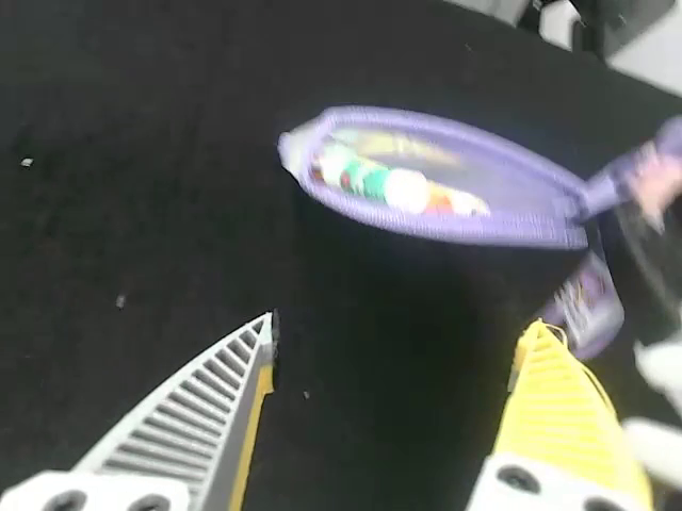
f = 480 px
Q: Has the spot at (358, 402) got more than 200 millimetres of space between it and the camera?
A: Yes
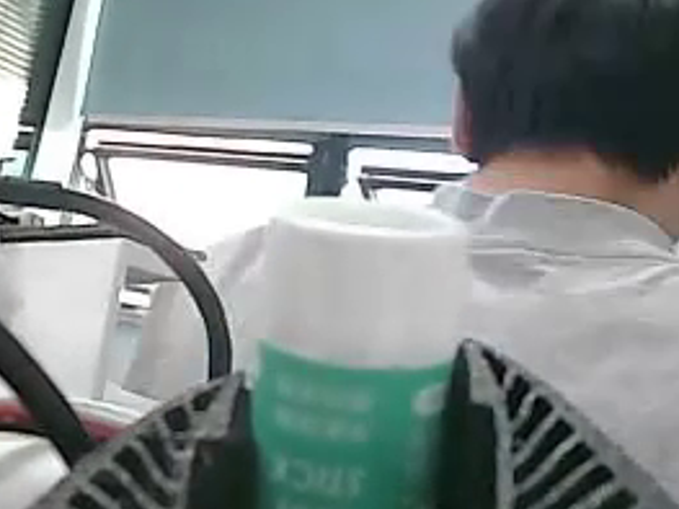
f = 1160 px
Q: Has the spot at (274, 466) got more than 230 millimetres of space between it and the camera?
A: No
